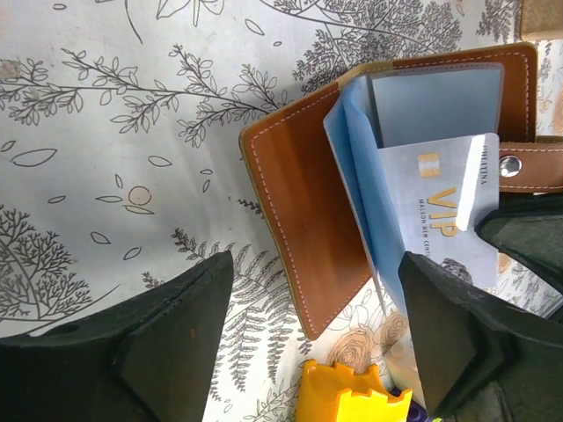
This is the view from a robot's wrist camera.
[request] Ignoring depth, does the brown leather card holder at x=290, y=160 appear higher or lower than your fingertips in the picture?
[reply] higher
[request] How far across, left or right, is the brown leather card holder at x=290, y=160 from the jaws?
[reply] 1.0 cm to the left
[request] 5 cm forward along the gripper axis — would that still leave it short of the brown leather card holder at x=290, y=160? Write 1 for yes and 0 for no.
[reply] 0
